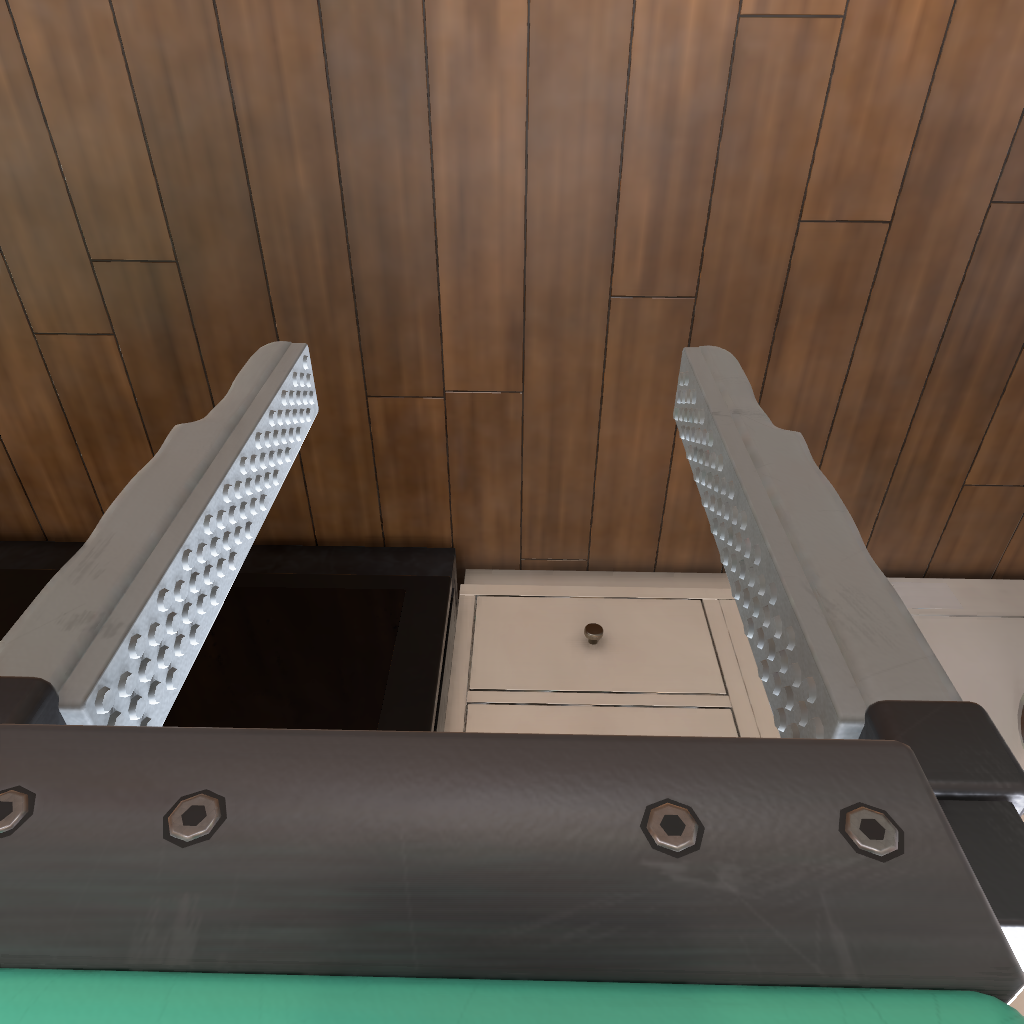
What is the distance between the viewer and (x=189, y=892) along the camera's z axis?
0.173 ft

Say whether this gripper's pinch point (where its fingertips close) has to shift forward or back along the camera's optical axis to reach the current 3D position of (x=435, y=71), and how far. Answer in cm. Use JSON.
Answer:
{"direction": "forward", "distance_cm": 75.3}

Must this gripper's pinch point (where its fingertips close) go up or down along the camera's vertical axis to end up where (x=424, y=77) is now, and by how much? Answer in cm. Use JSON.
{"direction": "up", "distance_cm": 51.2}

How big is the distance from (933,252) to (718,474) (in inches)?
44.04

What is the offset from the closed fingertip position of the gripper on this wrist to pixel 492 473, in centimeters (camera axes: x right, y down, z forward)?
(-2.9, -3.6, 109.6)

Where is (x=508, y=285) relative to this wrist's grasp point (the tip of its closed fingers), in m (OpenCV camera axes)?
(-0.001, -0.299, 0.907)

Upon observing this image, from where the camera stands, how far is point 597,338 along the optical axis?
1.117m

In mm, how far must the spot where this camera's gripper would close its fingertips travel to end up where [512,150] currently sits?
918

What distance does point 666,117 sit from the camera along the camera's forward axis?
3.095 ft

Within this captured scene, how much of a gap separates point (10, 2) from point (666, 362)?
0.955 m

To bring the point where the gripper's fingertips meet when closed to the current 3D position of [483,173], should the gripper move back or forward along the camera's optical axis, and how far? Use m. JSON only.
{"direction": "forward", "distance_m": 0.821}

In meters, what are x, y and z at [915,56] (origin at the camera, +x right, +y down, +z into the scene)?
(0.491, -0.554, 0.900)

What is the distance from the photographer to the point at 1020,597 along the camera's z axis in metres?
1.313

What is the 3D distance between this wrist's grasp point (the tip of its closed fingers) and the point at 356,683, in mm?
927

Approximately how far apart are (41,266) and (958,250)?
4.280 feet

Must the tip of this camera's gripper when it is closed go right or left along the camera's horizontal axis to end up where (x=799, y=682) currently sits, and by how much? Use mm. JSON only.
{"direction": "right", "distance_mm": 39}

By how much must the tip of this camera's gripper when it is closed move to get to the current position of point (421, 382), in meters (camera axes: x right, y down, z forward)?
(-0.139, -0.174, 1.000)

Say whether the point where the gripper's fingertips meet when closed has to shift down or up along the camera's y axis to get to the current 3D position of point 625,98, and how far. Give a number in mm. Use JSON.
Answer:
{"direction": "up", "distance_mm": 492}

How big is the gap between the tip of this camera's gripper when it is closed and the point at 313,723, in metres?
0.900

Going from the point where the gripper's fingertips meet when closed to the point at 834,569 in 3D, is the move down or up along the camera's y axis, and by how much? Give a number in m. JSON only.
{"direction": "down", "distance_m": 0.037}
